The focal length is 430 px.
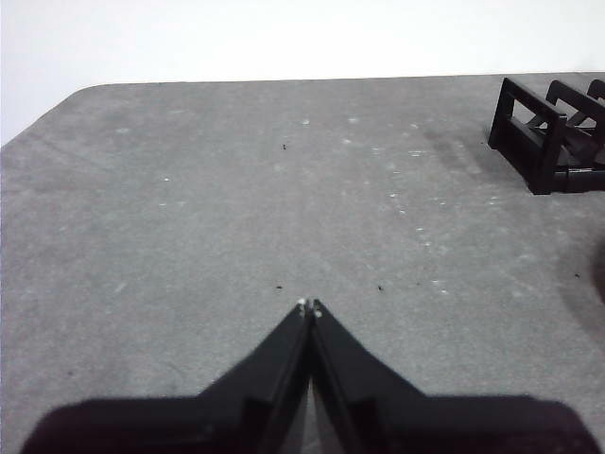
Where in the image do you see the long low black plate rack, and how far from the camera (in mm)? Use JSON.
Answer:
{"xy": [548, 132], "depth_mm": 390}

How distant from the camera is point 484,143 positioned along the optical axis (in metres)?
0.511

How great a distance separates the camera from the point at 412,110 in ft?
1.982

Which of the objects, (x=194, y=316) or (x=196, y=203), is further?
(x=196, y=203)

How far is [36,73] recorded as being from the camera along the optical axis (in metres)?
0.701

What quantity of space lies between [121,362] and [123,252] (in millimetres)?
112

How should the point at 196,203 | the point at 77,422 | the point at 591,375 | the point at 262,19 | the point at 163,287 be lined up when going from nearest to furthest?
the point at 77,422 → the point at 591,375 → the point at 163,287 → the point at 196,203 → the point at 262,19

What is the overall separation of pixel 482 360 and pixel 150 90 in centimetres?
63.7

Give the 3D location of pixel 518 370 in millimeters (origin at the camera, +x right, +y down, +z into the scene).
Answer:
(121, 83, 250)

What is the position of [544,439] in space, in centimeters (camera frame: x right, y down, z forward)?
(2.9, 2.6, 5.2)

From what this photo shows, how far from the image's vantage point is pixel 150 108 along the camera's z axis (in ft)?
2.039

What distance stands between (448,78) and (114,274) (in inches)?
24.47

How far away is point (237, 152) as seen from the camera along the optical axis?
495mm

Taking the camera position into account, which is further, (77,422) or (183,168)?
(183,168)

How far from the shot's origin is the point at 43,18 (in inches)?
25.89

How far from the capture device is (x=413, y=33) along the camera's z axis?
708 mm

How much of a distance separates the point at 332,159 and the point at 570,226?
0.239 meters

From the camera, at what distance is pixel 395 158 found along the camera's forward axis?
0.479 metres
